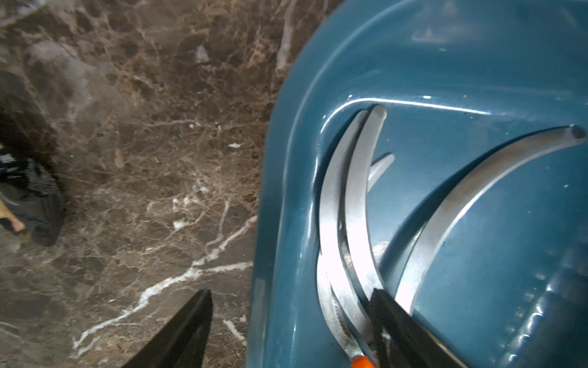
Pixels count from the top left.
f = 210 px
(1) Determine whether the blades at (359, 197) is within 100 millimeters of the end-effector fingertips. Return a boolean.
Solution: True
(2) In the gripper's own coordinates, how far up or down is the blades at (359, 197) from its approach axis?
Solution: 24 millimeters up
